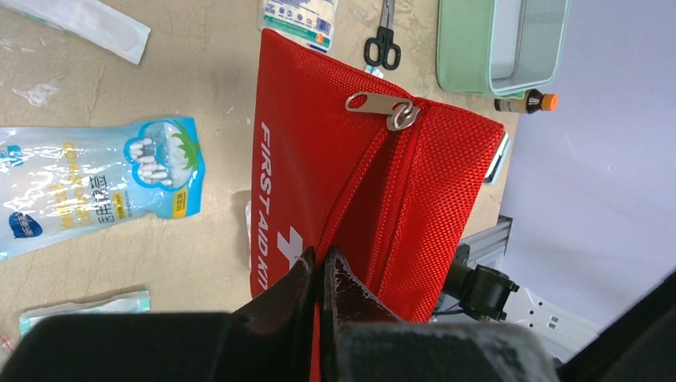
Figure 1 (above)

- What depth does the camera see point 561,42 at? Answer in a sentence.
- That's 23.2 inches.
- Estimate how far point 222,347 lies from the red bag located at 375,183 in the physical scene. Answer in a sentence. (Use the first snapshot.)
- It comes to 3.4 inches.
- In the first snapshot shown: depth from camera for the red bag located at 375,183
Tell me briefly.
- Estimated at 4.6 inches.
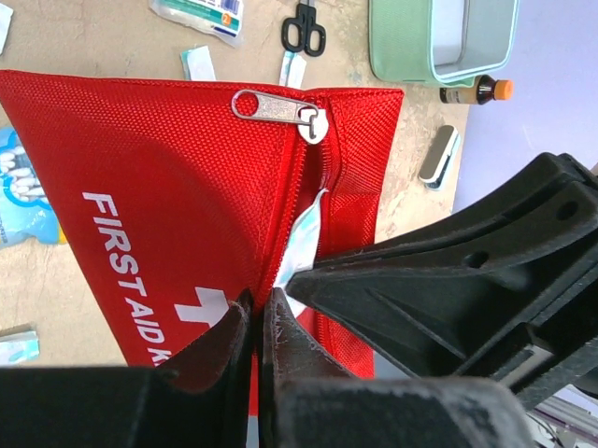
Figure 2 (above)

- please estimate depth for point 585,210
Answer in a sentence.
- I'd estimate 5.0 inches.
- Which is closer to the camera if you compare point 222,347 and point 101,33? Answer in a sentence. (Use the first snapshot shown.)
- Point 222,347 is nearer the lens.
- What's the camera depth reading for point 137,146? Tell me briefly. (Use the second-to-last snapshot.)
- Roughly 10.7 inches.
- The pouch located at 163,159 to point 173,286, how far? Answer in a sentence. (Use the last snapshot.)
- That's roughly 2.4 inches.
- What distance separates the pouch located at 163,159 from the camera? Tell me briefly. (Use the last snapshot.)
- About 5.2 inches from the camera.
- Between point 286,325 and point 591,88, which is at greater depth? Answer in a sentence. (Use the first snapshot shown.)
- Point 591,88 is further away.
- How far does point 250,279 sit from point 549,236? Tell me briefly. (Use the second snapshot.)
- About 3.9 inches apart.
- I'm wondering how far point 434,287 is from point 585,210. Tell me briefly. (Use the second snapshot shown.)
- About 2.2 inches apart.
